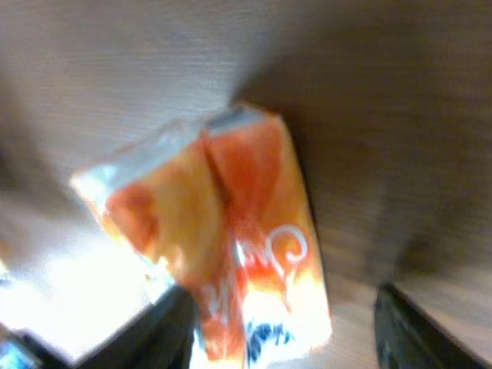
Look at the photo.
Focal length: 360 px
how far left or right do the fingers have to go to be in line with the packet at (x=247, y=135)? Left by 0.8 cm.
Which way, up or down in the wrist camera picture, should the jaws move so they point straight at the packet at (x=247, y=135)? Up.
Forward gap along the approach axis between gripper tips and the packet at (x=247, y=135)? Roughly 0.6 cm.
